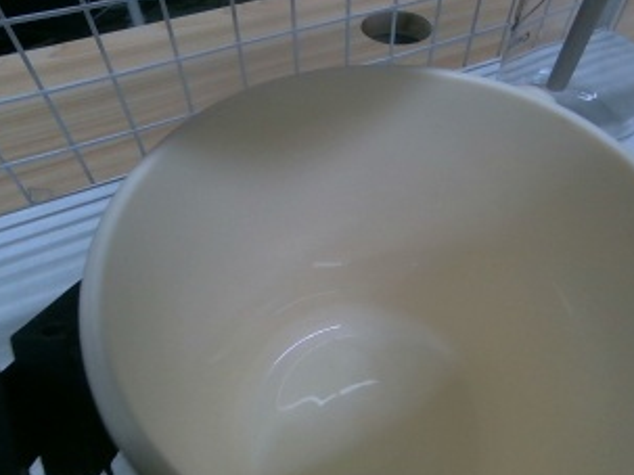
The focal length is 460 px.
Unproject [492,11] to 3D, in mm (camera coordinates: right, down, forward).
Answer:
(128, -165, 325)

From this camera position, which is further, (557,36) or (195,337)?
(557,36)

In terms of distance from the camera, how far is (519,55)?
201mm

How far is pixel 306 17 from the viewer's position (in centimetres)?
32.2

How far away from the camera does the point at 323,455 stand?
0.338 feet

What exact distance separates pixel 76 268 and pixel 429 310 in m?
0.129

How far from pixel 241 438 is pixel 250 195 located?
54mm

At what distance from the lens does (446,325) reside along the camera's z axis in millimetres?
121

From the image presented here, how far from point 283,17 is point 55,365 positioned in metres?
0.308

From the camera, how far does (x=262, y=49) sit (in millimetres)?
293

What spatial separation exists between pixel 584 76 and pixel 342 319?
0.152 metres

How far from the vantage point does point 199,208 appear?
3.52 inches

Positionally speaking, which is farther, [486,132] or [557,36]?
[557,36]

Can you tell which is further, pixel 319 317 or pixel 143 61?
pixel 143 61

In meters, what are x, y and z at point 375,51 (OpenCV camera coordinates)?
(0.038, -0.120, 0.291)

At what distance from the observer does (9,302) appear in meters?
0.162

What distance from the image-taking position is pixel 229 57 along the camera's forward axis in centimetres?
28.7

